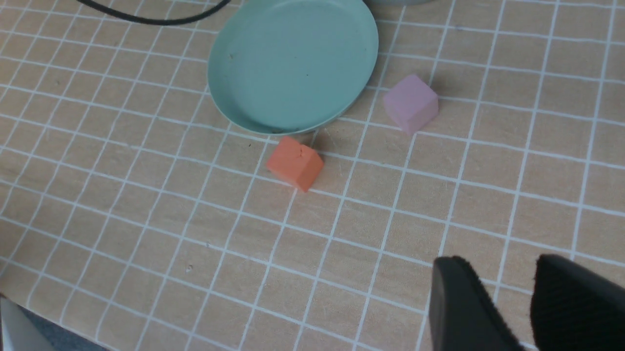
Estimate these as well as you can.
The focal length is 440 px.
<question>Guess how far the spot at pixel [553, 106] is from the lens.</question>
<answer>15.4 inches</answer>
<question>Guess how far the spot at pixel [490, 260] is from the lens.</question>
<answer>14.3 inches</answer>
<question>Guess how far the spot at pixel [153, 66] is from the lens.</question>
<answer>21.0 inches</answer>
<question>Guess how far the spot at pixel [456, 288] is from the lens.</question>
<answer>3.7 inches</answer>
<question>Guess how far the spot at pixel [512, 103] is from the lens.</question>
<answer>15.9 inches</answer>
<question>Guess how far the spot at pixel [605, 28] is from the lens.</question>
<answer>15.9 inches</answer>
